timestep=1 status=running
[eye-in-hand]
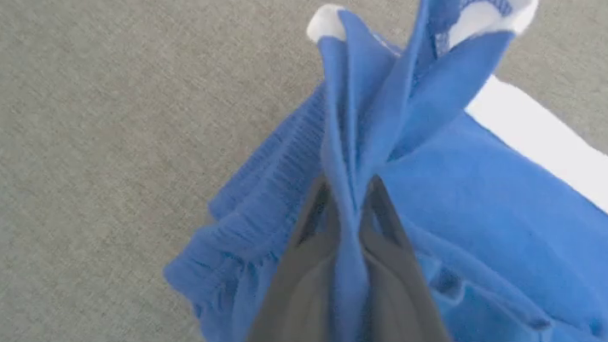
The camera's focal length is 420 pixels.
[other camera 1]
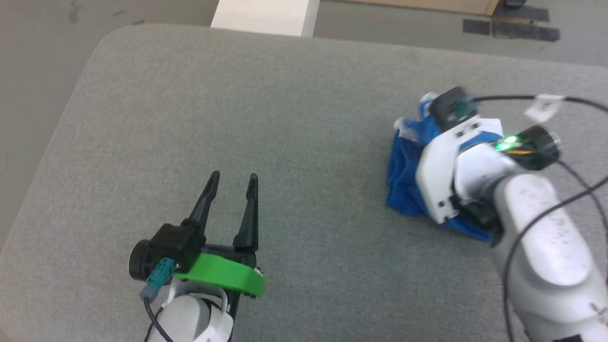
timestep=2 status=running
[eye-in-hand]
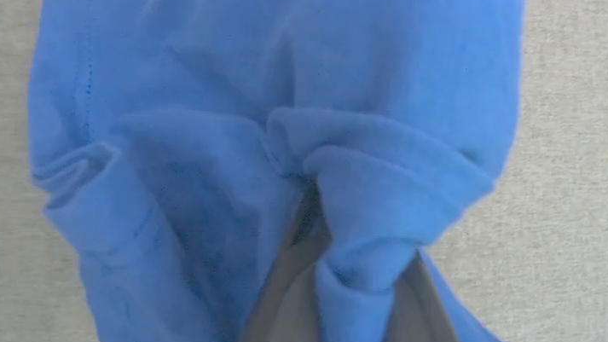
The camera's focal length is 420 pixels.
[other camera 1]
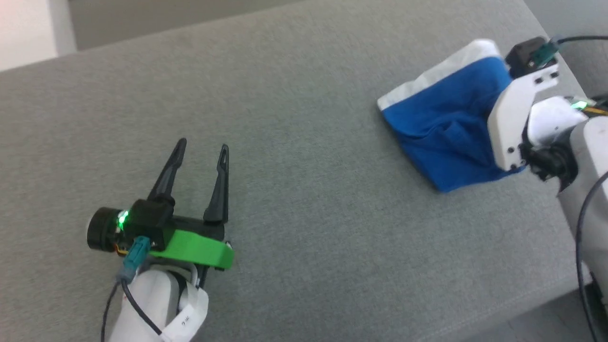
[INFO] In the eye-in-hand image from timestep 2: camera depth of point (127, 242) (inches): 4.6
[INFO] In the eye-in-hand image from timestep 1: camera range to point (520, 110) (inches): 7.6
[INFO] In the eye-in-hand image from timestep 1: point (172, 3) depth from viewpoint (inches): 7.6
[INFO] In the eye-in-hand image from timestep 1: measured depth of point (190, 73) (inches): 7.3
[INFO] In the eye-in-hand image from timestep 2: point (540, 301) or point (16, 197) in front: point (16, 197)
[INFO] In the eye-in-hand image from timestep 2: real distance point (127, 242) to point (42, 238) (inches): 2.4
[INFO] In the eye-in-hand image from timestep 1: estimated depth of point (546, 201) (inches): 5.7
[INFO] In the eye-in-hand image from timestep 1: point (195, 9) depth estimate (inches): 7.6
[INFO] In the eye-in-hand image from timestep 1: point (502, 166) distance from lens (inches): 5.7
